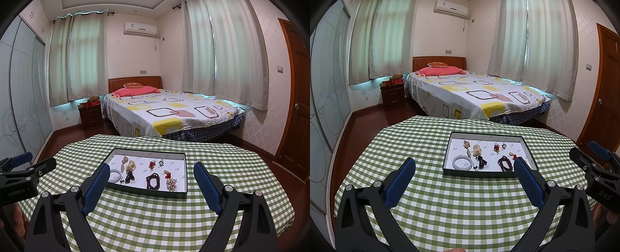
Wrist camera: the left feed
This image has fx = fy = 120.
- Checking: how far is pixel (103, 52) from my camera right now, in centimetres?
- 189.3 centimetres
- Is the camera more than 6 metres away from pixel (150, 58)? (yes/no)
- no
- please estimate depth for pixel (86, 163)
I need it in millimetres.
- 481 millimetres
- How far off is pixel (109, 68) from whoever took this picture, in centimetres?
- 222.7 centimetres
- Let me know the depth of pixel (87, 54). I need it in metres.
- 1.787 metres
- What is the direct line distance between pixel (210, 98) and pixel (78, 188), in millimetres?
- 2046 millimetres
